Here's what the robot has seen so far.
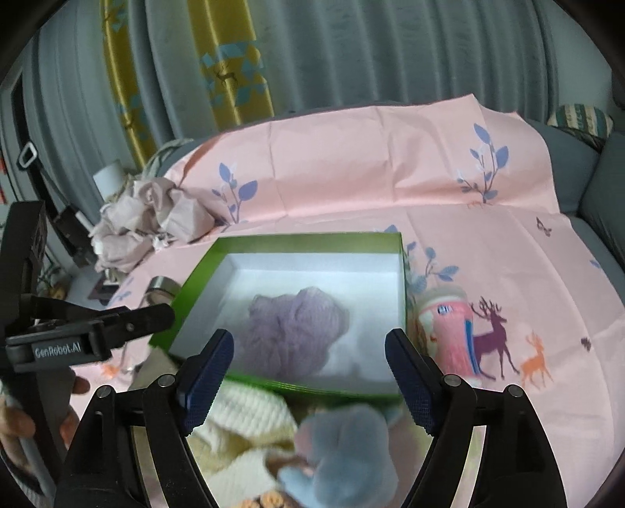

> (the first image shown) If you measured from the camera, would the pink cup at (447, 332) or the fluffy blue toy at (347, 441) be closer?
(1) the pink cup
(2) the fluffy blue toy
2
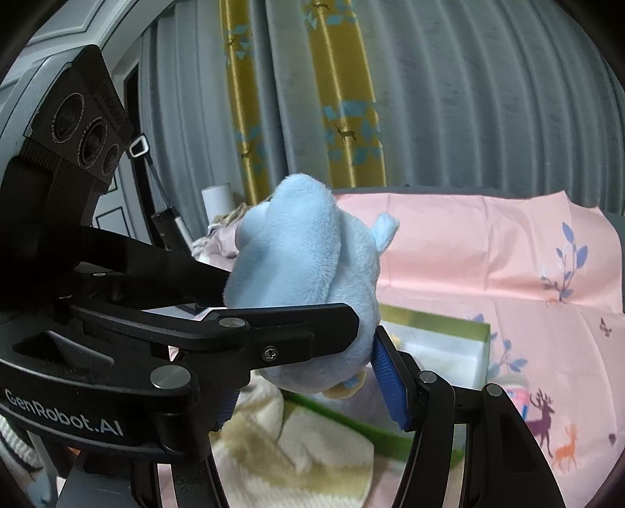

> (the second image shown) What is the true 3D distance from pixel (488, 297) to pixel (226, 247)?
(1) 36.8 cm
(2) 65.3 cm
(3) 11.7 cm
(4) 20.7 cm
2
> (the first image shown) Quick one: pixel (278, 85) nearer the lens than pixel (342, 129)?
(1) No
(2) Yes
1
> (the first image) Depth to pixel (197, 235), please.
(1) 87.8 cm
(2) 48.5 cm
2
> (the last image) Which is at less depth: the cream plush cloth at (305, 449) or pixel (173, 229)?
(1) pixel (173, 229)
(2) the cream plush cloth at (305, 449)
2
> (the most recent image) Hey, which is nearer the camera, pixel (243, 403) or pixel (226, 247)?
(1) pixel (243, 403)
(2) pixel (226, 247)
1
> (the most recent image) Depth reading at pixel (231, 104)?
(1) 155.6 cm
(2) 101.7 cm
2
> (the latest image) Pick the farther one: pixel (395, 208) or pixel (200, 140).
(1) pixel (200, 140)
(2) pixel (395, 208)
1
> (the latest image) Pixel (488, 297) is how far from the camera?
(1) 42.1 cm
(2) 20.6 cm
1
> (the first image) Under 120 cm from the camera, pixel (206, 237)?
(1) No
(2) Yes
2
